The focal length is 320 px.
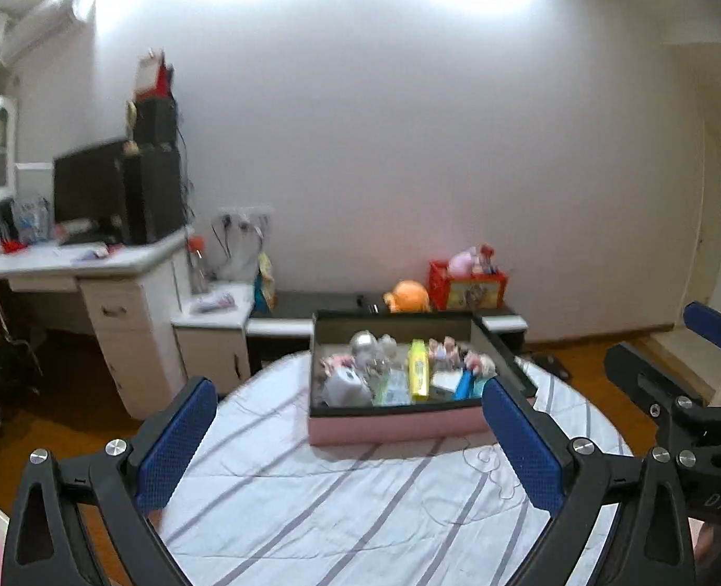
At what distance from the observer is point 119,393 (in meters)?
1.019

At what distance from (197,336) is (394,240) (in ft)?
3.073

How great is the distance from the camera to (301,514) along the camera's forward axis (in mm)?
246

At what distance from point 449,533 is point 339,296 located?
125.8cm

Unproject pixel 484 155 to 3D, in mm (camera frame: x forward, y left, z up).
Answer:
(1325, -585, 634)

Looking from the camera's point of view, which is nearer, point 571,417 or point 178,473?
point 178,473

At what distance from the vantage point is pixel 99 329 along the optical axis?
35.08 inches

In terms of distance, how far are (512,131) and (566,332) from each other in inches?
50.77

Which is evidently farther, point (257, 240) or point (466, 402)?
point (257, 240)

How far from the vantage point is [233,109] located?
113.9 cm

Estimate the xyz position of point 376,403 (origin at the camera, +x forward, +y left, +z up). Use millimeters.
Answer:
(357, -19, -128)

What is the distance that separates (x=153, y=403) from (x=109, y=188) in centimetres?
94.2

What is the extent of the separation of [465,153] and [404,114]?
33.0 cm

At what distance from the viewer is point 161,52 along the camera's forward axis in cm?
80.6

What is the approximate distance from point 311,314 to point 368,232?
44.8 centimetres

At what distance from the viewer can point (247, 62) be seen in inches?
41.70

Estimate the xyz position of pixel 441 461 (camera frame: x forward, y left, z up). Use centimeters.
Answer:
(31.3, -9.1, -18.6)

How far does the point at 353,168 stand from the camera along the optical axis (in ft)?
4.264

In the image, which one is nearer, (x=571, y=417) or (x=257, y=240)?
(x=571, y=417)

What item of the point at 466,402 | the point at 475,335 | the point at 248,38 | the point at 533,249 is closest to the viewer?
the point at 466,402

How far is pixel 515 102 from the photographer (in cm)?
122.7

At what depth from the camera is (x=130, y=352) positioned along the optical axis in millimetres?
946

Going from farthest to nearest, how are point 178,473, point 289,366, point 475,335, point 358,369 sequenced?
point 475,335, point 289,366, point 358,369, point 178,473
